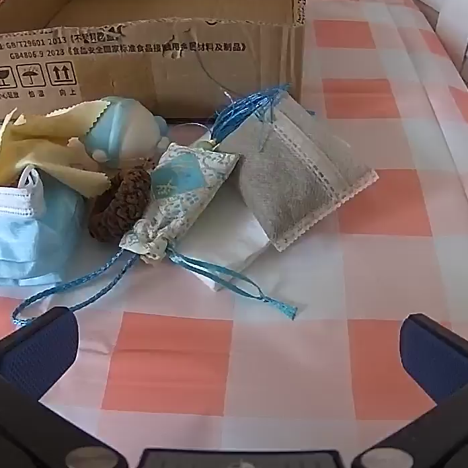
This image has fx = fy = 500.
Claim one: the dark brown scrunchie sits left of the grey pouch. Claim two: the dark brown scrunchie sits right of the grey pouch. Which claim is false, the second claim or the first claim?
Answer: The second claim.
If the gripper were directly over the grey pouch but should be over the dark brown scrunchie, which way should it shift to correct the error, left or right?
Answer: Left.
